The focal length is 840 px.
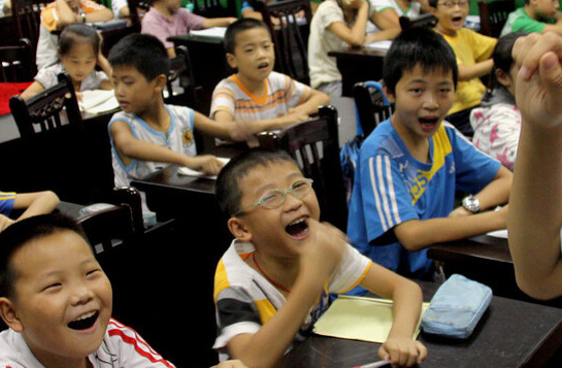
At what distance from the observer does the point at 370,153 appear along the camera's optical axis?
2118mm

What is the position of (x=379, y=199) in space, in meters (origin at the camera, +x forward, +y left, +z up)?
(2.06, -0.24, -0.04)

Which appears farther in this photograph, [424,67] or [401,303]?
[424,67]

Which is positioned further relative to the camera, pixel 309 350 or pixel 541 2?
pixel 541 2

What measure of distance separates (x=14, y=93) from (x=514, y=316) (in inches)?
115

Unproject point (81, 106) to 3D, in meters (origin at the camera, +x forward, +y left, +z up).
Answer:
(3.47, 0.82, 0.32)

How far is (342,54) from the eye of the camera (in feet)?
14.1

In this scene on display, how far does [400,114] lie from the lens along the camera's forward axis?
86.7 inches

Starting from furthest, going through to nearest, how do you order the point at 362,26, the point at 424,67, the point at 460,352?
the point at 362,26, the point at 424,67, the point at 460,352

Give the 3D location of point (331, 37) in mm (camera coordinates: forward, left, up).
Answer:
(4621, -276, 805)

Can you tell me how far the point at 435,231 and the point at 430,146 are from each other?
0.36 meters

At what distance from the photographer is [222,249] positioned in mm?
2615

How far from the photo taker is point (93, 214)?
1.62m

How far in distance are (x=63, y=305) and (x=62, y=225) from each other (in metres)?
0.16

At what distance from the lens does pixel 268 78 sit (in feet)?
11.0

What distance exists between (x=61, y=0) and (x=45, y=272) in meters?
4.54

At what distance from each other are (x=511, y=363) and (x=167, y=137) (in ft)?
5.85

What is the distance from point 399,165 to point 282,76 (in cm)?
137

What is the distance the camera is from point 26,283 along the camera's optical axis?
129cm

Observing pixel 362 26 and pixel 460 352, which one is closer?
pixel 460 352

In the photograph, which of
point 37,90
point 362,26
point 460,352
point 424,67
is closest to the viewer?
point 460,352

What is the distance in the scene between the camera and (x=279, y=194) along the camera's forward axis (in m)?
1.58

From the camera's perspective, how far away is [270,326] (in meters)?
1.38
